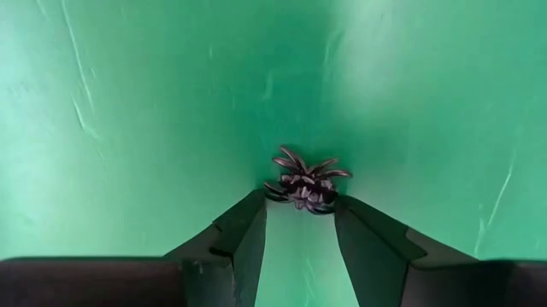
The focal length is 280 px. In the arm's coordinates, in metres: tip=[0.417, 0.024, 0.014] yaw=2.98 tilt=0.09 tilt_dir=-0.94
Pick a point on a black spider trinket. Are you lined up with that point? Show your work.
Black spider trinket: pixel (305, 185)
Going straight down, the gripper lands at: (303, 201)
Gap right in the image ≈ 0.000 m
Gap up in the image ≈ 0.010 m
Image right, in the arm's axes = (cos(yaw), sin(yaw)) = (cos(2.98), sin(2.98)) = (-0.987, 0.161)
Image up, in the arm's axes = (-sin(yaw), cos(yaw)) = (-0.161, -0.987)
Move = gap right × image right + gap up × image up = 0.000 × (-0.987, 0.161) + 0.010 × (-0.161, -0.987) = (-0.002, -0.010) m
Goal = tip + move = (0.417, 0.024) + (-0.002, -0.010) = (0.415, 0.014) m
Length of the move = √((-0.002)² + (-0.010)²) = 0.010 m
Lined up (within 0.02 m)? 0.010 < 0.02, so yes
